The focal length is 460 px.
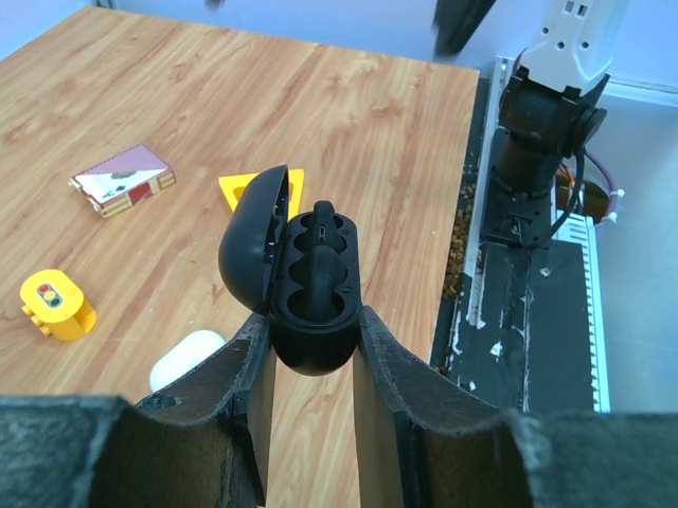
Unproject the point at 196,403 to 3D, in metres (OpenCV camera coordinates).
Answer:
(-0.022, 0.024, 0.071)

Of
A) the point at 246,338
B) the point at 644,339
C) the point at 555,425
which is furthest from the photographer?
the point at 644,339

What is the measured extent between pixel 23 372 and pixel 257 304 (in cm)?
36.0

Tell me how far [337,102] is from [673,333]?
0.473m

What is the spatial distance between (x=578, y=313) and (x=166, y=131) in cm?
51.5

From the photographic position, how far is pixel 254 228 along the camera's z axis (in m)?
0.114

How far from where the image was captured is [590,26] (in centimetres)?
36.8

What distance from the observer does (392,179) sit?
0.543m

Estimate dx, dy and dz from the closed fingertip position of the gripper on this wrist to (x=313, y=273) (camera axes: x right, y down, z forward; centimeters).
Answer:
(0.1, -1.4, -2.9)

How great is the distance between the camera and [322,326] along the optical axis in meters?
0.113

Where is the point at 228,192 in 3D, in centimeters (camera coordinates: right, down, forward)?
(-12.0, -6.7, 49.3)

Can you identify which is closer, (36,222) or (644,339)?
(644,339)

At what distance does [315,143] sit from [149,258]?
0.823ft

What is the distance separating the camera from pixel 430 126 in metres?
0.616

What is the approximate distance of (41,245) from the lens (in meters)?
0.451

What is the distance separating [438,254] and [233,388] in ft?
1.343

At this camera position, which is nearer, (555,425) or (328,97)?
(555,425)

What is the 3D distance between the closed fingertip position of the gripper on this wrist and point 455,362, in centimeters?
27.6

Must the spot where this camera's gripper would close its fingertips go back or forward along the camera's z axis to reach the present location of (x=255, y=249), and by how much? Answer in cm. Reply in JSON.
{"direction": "back", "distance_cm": 3.9}

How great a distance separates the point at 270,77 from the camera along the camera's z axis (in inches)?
26.55

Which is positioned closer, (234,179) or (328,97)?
(234,179)

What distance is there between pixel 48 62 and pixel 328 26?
17.51 inches

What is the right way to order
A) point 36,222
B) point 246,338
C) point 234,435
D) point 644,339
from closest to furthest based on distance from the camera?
1. point 234,435
2. point 246,338
3. point 644,339
4. point 36,222

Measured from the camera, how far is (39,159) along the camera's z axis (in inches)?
21.02

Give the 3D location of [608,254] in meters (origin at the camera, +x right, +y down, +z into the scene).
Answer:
(0.278, 0.001, 0.482)

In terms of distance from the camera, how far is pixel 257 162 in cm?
55.0

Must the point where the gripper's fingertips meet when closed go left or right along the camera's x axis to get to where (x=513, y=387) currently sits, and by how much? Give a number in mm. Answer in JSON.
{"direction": "right", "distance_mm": 150}
